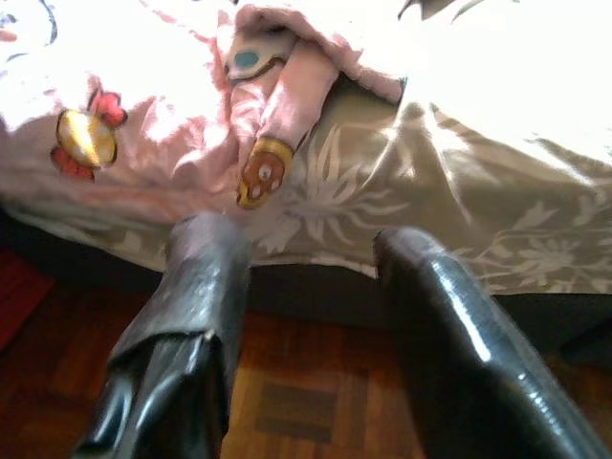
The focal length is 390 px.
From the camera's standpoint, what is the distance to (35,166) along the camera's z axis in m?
0.420

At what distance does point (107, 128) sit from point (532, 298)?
54.3cm

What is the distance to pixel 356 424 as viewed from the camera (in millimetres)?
610

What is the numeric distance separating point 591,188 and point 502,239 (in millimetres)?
91

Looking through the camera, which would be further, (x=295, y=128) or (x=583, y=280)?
(x=583, y=280)

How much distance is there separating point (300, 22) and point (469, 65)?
211 mm

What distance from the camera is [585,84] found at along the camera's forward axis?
15.61 inches

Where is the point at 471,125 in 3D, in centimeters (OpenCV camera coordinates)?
(16.4, -9.9, 37.2)

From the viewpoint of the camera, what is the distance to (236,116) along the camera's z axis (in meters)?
0.355

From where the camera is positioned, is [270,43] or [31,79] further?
[31,79]

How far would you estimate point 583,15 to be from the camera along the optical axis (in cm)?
48.7

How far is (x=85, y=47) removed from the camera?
1.484 feet

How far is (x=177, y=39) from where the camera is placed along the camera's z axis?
0.460 meters

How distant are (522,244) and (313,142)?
0.250m

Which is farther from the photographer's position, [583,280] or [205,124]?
[583,280]

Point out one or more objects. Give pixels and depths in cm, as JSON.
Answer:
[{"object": "leaf-print sheet", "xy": [460, 220], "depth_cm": 38.4}]

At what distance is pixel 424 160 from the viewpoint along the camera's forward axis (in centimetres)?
36.8

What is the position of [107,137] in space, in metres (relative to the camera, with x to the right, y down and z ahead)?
(-0.205, -0.094, 0.397)
